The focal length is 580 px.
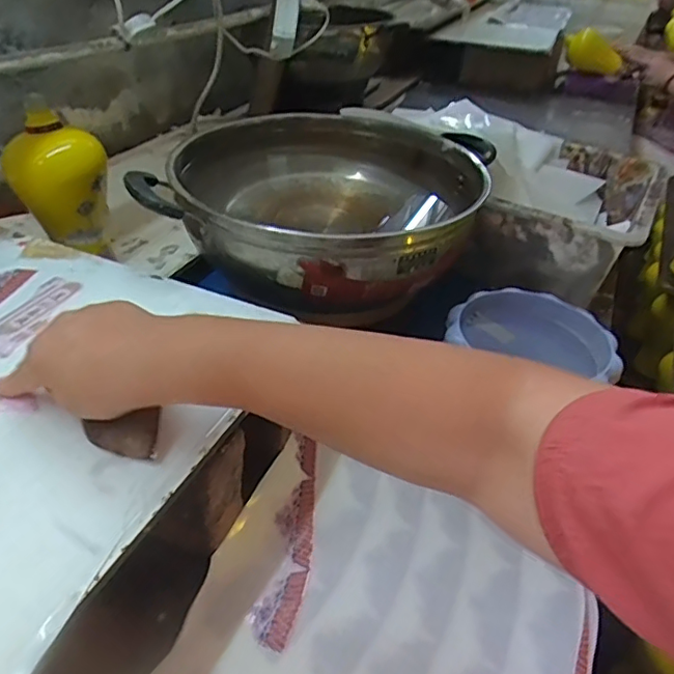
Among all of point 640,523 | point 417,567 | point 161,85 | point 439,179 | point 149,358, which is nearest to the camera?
point 640,523

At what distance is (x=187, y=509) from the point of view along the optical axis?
0.43m

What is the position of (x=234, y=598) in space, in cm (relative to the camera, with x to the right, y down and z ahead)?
(-7.8, 20.1, 44.5)

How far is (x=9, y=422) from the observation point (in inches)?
15.65

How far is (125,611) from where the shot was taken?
1.359 feet

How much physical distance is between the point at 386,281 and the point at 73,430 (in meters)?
0.29

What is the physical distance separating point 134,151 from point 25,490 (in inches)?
37.26

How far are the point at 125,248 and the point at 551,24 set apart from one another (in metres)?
1.58

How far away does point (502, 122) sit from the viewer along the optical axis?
964 mm

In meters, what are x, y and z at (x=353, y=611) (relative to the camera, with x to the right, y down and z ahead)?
(0.012, 0.209, 0.443)

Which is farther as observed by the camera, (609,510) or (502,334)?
(502,334)

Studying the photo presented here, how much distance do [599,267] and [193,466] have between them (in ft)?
1.82

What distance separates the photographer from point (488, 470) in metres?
0.31

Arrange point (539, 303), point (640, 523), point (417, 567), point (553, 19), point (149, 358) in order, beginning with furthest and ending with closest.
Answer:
point (553, 19), point (539, 303), point (417, 567), point (149, 358), point (640, 523)

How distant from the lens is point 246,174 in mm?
710

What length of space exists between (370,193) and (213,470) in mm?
408

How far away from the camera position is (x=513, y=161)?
36.00 inches

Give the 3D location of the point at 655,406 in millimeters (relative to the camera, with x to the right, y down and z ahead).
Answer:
(145, 32, 264)

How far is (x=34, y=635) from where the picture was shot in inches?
11.53

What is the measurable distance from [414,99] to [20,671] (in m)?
1.63

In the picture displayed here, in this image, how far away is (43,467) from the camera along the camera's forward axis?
36.7 centimetres

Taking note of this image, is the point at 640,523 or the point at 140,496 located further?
the point at 140,496

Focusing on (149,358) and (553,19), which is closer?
(149,358)
